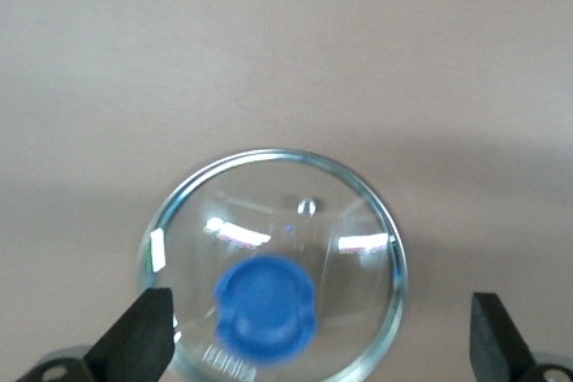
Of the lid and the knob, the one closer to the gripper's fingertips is the knob.
